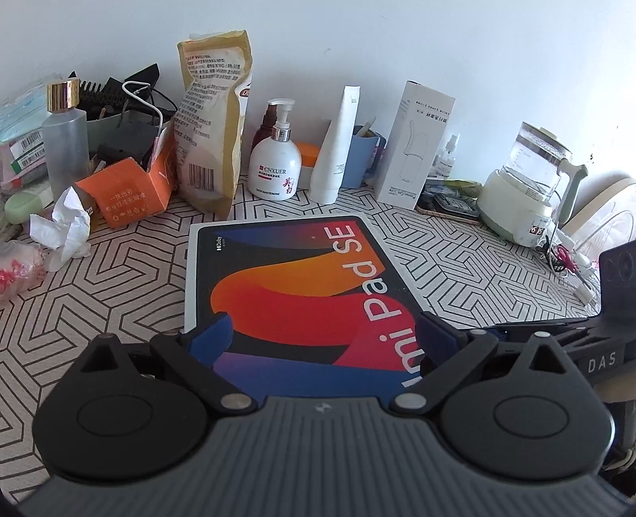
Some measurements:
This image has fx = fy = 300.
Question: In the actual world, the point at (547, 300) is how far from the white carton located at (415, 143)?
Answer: around 0.350 m

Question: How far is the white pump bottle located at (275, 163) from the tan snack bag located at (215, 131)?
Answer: around 0.118 m

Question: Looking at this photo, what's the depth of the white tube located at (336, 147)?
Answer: around 0.397 m

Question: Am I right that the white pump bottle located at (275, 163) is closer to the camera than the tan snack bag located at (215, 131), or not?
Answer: no

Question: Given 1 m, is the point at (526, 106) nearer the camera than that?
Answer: yes

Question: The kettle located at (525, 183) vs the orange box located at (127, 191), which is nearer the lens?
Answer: the orange box

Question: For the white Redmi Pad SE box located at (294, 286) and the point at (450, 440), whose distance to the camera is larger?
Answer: the white Redmi Pad SE box located at (294, 286)

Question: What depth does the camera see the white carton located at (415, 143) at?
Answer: around 0.441 m

